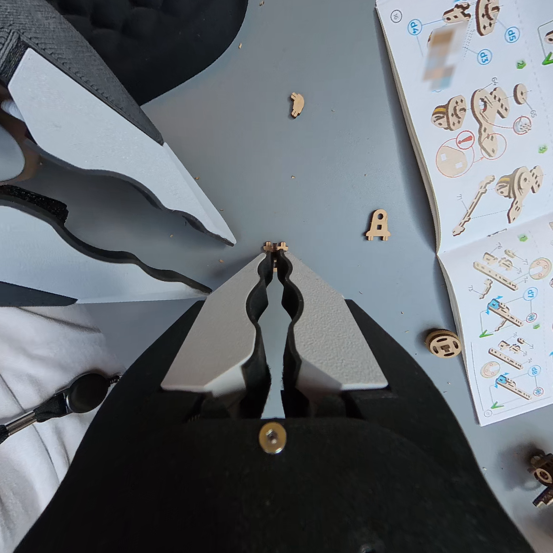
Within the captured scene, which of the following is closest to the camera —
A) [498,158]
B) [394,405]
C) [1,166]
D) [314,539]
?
[314,539]

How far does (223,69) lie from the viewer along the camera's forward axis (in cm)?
13.6

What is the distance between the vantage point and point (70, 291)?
0.091 m

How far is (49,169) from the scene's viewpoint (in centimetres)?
14.6

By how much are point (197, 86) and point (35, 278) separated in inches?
5.20

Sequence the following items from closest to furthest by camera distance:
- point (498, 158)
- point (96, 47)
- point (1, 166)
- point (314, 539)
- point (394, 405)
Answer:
point (314, 539)
point (394, 405)
point (1, 166)
point (96, 47)
point (498, 158)

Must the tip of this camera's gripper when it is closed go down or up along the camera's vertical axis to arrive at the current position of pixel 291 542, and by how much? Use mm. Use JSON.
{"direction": "down", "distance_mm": 56}

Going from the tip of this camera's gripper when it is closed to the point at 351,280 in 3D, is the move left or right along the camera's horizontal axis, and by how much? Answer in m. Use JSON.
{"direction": "right", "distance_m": 0.055}

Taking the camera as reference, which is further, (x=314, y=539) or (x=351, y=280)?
(x=351, y=280)

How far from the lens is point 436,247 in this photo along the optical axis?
15.9 centimetres

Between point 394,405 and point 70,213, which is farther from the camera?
point 70,213

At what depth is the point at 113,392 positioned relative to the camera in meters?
0.063

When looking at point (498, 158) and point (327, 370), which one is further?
point (498, 158)

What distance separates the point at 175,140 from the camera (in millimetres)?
144

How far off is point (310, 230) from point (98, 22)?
0.153 meters

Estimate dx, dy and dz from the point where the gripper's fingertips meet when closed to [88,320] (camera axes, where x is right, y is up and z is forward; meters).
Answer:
(-0.179, -0.055, 0.069)

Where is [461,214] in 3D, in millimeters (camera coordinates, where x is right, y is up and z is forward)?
(116, 39, 146)

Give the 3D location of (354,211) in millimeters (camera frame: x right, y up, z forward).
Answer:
(52, 43, 155)

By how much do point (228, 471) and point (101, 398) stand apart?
237mm

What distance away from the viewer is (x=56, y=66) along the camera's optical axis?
0.233 ft

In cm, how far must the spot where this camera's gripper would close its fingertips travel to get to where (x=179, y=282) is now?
6.1

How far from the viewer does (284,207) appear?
0.505 ft

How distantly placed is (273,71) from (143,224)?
124 millimetres

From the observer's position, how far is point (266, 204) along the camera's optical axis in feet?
0.504

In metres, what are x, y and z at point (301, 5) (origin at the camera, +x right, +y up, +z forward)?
(0.014, 0.152, 0.130)

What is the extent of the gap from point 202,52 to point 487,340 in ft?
0.864

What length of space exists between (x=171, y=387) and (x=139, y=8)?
0.174m
